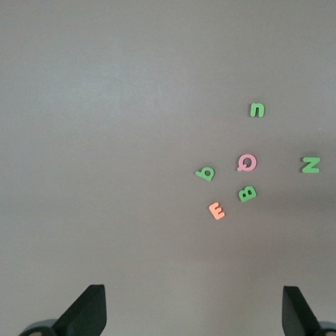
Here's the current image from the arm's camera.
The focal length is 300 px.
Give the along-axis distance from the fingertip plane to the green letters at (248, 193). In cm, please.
Around 42cm forward.
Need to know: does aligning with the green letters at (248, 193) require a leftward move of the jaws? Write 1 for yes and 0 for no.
0
